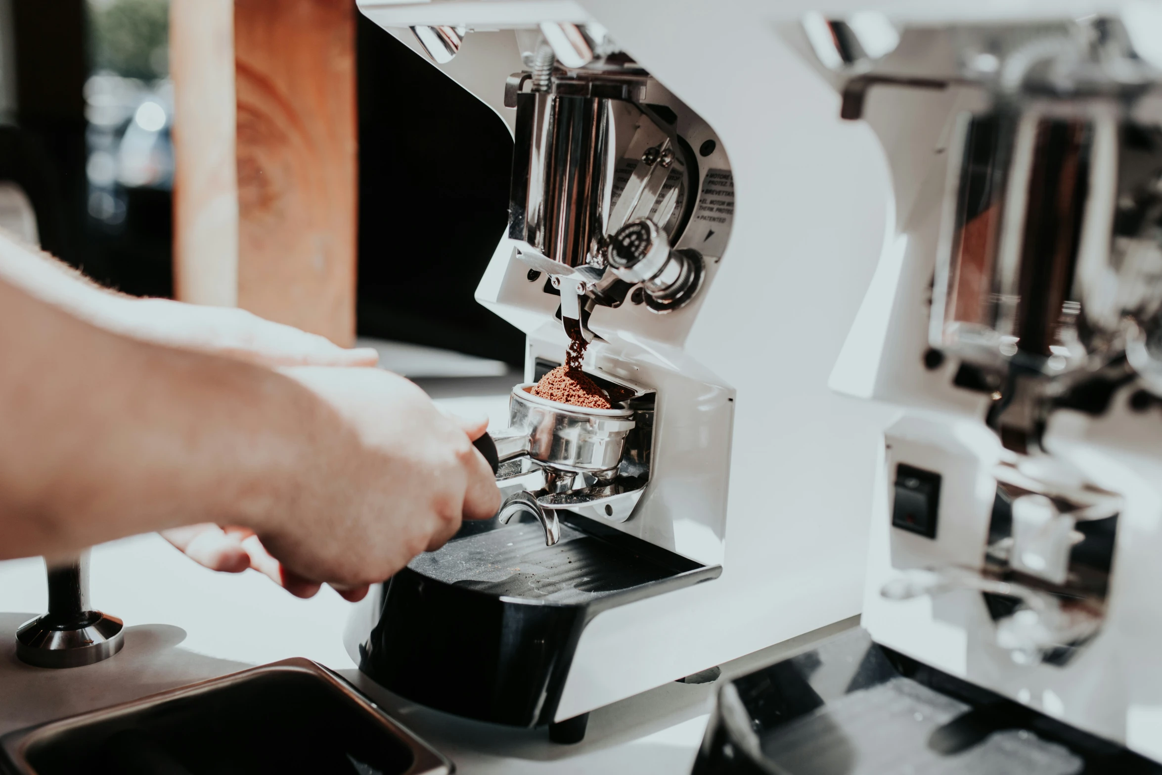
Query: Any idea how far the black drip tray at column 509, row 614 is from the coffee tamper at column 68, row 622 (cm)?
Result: 26.8
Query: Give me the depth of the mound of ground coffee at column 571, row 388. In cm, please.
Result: 84.5
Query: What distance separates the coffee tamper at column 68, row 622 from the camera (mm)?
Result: 851
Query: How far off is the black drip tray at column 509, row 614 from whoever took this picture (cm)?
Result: 75.7
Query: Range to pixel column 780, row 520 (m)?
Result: 0.846
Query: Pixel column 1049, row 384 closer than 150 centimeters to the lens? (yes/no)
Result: Yes.
